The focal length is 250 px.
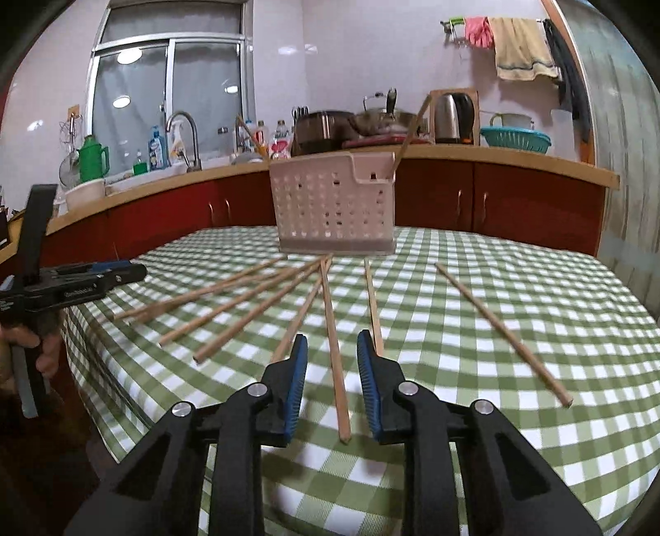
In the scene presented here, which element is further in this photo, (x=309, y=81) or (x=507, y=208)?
(x=309, y=81)

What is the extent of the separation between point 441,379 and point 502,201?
0.579m

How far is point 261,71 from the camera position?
47.91 inches

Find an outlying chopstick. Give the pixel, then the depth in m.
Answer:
[503, 330], 0.172 m

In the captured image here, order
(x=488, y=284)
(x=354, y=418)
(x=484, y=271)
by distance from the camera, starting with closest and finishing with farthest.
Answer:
(x=354, y=418) → (x=488, y=284) → (x=484, y=271)

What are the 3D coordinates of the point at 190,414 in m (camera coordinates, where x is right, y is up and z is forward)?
(-0.045, -0.043, 0.063)

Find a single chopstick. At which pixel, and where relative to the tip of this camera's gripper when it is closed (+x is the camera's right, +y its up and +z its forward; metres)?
(333, 342), offset (0.000, -0.012, 0.059)

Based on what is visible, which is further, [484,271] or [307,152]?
[307,152]

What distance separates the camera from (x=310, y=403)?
13.9 cm

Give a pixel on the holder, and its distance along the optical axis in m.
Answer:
(334,206), 0.341 m

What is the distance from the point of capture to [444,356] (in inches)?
6.31

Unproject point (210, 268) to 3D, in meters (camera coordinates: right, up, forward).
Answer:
(-0.191, 0.016, 0.369)

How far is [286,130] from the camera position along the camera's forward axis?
4.045 ft

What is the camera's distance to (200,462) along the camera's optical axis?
0.179 ft

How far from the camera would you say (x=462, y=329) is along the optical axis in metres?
0.187

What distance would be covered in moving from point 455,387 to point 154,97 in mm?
1827

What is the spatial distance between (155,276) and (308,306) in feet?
0.985

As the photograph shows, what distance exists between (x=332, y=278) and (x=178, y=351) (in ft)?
0.611

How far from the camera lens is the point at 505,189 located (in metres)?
0.495

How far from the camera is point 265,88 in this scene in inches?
50.55
